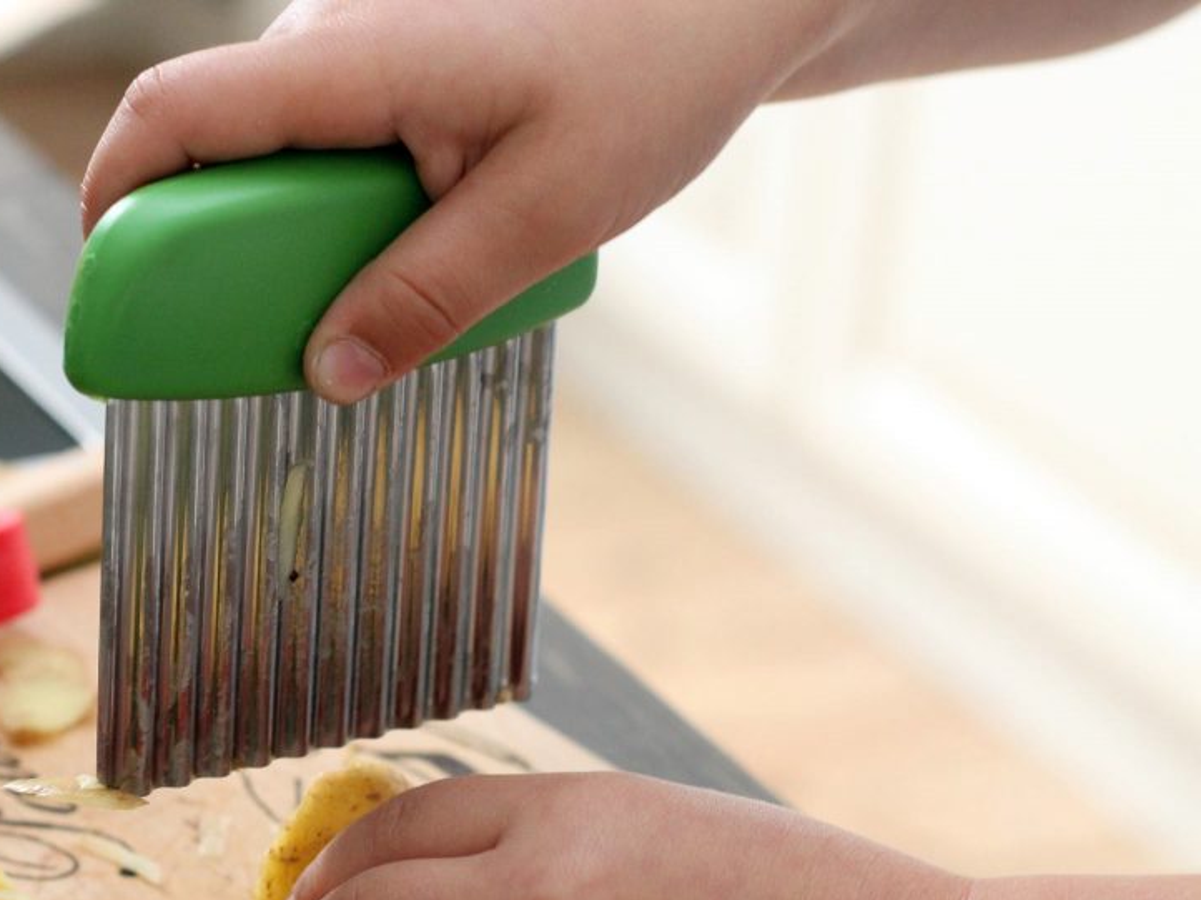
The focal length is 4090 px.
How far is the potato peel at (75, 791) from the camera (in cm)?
61.1
